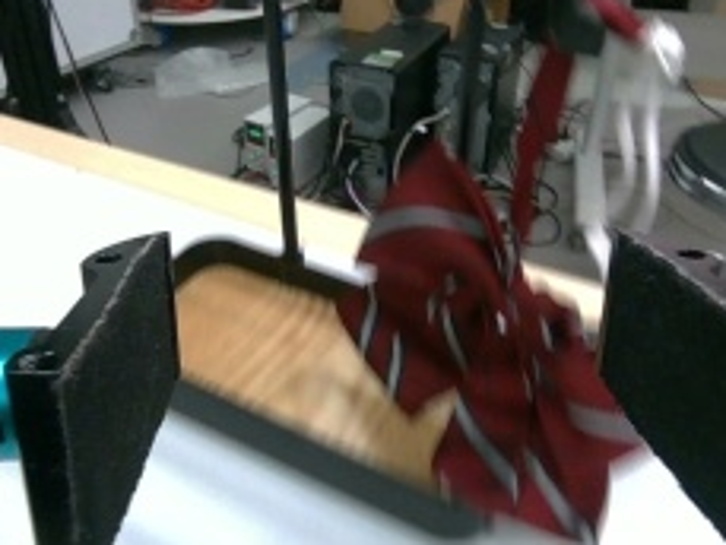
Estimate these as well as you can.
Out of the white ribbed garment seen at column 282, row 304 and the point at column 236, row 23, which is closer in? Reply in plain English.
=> No white ribbed garment in view, so I can't say.
From the camera's point of view, which is nearer: the point at column 42, row 74 or the point at column 20, row 267? Reply in plain English.
=> Depth-wise, of the point at column 42, row 74 and the point at column 20, row 267, the nearer is the point at column 20, row 267.
